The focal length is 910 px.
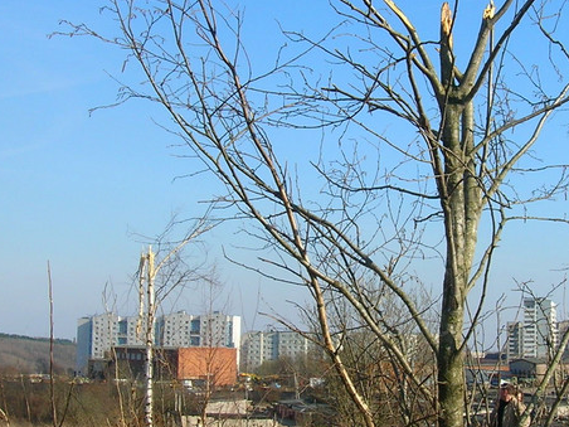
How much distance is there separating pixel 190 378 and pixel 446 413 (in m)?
6.51

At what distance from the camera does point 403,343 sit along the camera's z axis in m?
3.82

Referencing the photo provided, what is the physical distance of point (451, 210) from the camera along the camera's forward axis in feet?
11.4

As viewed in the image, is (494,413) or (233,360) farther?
(233,360)

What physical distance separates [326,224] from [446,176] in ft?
1.67

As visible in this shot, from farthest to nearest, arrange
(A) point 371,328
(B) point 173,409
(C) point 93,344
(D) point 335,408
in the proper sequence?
(C) point 93,344 → (D) point 335,408 → (B) point 173,409 → (A) point 371,328

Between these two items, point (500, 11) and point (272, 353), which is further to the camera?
point (272, 353)

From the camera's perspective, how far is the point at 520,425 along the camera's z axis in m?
3.60

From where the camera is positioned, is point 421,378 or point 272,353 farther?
point 272,353

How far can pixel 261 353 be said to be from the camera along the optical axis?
15139mm

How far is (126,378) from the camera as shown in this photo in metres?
7.68

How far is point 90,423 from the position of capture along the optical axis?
441 inches

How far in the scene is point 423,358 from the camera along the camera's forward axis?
423 cm

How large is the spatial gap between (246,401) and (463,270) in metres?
7.71

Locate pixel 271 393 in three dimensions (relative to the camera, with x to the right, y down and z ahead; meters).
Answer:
(-0.16, 2.33, 12.01)

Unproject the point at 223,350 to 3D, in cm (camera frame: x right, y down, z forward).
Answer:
(-79, 179, 1214)

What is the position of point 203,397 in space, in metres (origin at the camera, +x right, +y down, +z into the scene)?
(-0.70, 1.61, 8.15)

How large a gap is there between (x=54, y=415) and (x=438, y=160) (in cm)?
377

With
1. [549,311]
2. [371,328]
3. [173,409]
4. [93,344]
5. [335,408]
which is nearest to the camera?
[371,328]

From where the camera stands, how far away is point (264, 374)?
1427 centimetres

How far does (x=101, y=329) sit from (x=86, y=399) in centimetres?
297

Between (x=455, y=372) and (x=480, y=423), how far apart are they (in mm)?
1462

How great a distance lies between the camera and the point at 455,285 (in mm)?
3436
